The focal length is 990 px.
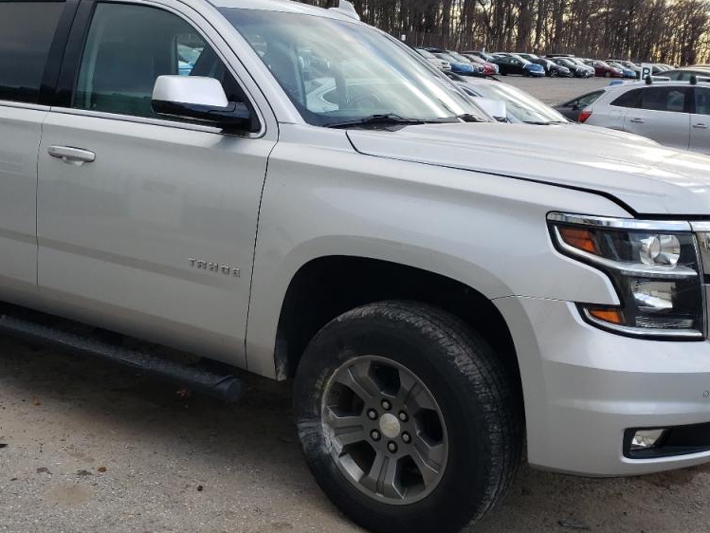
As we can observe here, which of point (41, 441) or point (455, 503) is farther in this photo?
point (41, 441)

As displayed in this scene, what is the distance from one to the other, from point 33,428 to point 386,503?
1.84 m

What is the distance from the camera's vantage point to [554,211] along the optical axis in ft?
10.5

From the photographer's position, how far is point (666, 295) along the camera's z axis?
3.21m

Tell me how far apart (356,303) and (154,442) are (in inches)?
47.0

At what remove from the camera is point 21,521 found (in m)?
3.59

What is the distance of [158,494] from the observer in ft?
12.8

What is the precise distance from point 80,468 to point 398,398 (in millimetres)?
1468

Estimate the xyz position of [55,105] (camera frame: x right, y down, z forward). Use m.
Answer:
(-1.36, -0.73, 4.42)

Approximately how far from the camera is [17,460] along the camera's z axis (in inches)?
163

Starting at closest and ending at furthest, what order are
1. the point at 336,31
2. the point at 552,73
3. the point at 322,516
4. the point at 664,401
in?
the point at 664,401 < the point at 322,516 < the point at 336,31 < the point at 552,73

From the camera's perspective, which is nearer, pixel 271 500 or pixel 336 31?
pixel 271 500

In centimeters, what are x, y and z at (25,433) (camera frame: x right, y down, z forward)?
(-150, 76, 443)

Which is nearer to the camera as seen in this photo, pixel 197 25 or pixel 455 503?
pixel 455 503

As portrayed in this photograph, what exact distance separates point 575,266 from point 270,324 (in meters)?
1.22

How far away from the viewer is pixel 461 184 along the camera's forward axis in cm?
337

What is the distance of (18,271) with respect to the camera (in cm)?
453

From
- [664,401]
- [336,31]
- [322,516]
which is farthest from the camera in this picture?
[336,31]

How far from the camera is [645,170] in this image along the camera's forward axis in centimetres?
344

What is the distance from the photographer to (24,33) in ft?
15.3

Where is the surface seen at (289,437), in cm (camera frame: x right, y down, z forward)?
(-31, 80, 466)

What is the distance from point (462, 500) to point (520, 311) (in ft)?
2.24

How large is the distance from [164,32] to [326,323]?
57.1 inches
